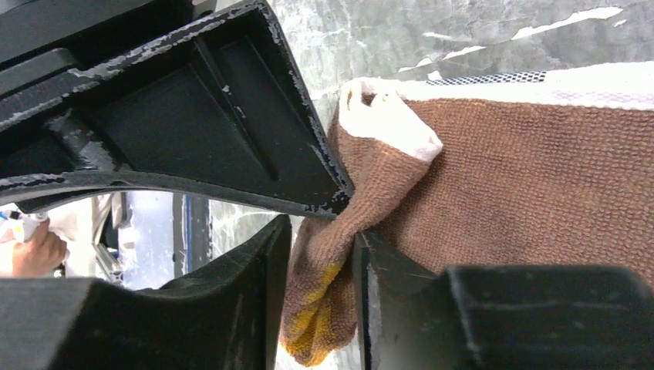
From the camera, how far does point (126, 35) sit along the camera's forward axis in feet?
0.33

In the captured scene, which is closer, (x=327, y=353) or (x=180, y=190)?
(x=180, y=190)

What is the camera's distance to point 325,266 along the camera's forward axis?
13.2 centimetres

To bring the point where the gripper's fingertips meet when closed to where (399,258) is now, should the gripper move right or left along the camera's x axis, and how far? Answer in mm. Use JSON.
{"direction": "right", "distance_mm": 24}

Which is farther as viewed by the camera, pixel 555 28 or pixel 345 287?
pixel 345 287

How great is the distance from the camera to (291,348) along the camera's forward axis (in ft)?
0.50

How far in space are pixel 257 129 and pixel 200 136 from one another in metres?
0.02

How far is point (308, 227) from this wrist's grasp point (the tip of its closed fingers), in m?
0.005

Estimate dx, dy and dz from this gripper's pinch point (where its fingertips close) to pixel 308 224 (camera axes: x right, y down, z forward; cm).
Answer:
(-0.5, 0.0, 0.1)

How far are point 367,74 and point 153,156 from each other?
4.65 inches

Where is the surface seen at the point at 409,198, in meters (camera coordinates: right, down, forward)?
(0.030, 0.006, 0.132)

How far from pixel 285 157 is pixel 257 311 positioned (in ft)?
0.17

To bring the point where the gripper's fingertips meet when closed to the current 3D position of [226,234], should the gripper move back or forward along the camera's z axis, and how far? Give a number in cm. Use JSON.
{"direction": "forward", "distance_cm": 16.8}

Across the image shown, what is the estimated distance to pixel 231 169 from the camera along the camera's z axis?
0.11m

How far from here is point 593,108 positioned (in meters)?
0.09

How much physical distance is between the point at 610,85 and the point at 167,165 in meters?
0.13

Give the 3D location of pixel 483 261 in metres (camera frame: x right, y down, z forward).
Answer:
(0.052, 0.027, 0.114)

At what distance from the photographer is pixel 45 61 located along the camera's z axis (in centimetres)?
7.7

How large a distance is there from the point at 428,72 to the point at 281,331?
0.14m

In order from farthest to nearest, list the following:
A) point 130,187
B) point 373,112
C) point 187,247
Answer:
1. point 187,247
2. point 373,112
3. point 130,187

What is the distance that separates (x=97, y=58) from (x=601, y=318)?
13.2 cm

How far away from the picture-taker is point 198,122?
0.345 ft

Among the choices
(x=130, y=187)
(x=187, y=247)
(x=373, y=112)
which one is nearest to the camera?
(x=130, y=187)

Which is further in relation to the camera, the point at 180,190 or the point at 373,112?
the point at 373,112

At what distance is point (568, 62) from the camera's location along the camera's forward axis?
0.11 meters

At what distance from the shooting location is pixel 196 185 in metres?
0.10

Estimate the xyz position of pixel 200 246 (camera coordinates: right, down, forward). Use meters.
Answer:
(-0.144, 0.069, 0.364)
